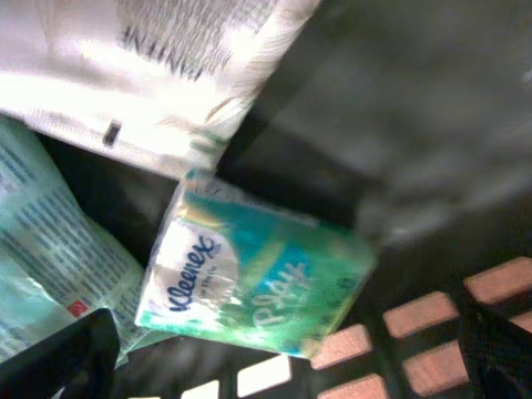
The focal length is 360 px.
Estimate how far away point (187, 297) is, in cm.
12.0
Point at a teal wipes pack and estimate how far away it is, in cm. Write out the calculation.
Pixel: (259, 272)
Endpoints: (227, 341), (282, 209)
Apparent size = sqrt((282 - 227)^2 + (341 - 209)^2) = 143 px
Actual size ≈ 5.2 cm
Distance from the camera = focal length * actual size / apparent size = 360 * 5.2 / 143 = 13.1 cm
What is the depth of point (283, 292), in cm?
12.8
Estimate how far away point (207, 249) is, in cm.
11.6
